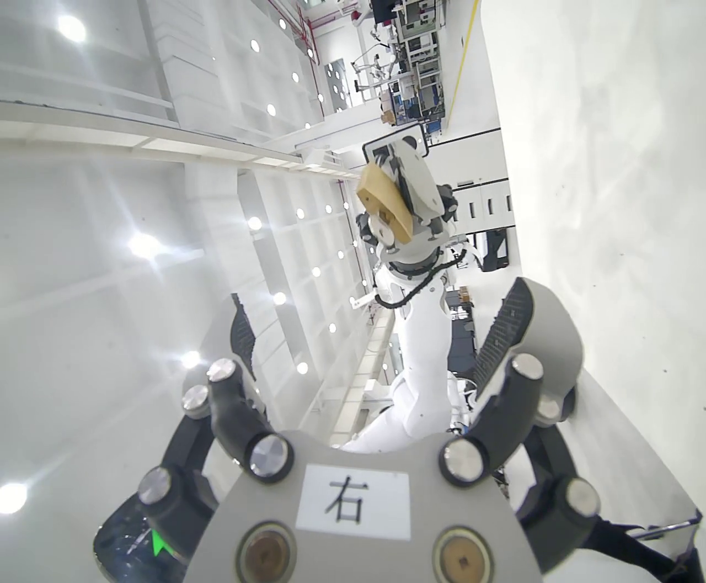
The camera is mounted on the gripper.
Say whether the padlock located at (385, 203) is located less than 0.29 ft from the camera that shot this. (Y/N)
N
between the point at (306, 26) and the point at (156, 391) which is further from camera
point at (306, 26)
Determine whether the point at (138, 206) or the point at (259, 203) is closer to the camera.
point at (138, 206)
Depth estimate for the point at (305, 383), please. [feet] Just the number.
16.3
What's the camera depth reading for the point at (136, 61) (feet)? Just the number.
11.3
Please report the distance between the lens and the point at (224, 123). [feet] Just the number.
13.9
